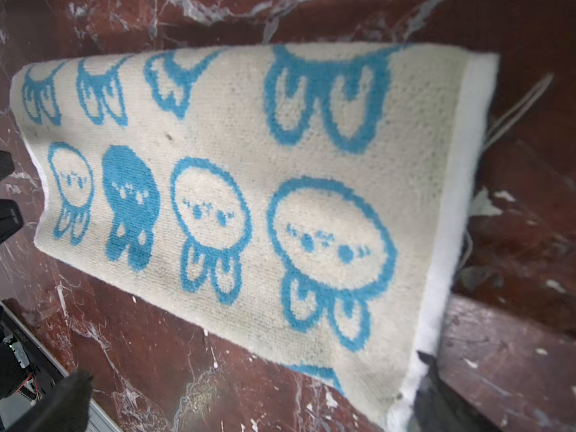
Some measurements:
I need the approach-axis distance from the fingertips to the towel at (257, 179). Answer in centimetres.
Around 5.4 centimetres forward.

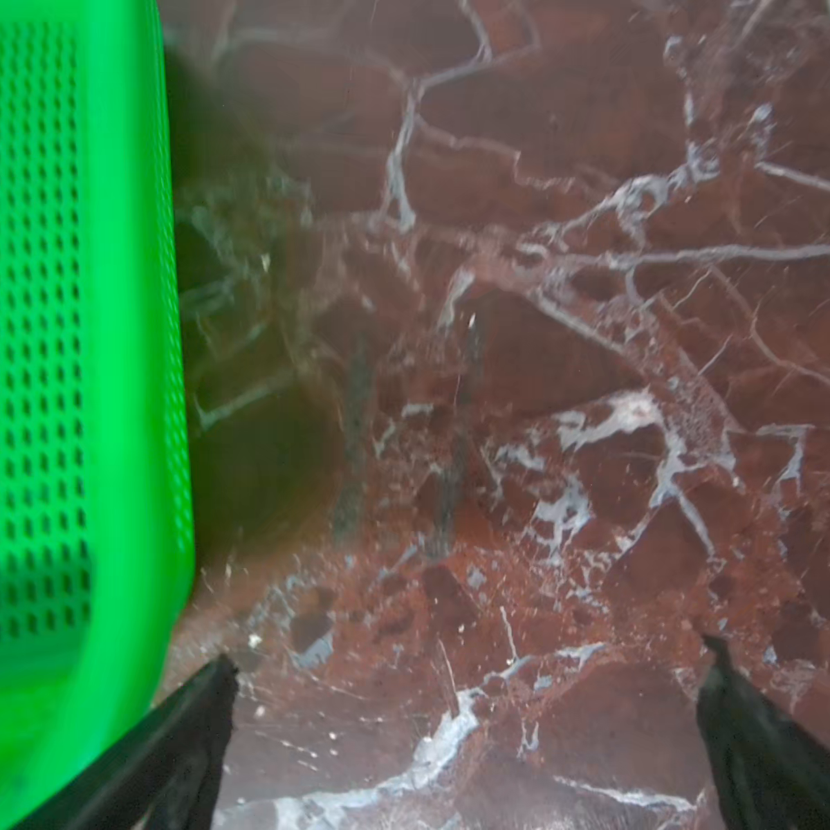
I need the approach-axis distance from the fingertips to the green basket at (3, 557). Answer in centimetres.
Around 8.4 centimetres forward.

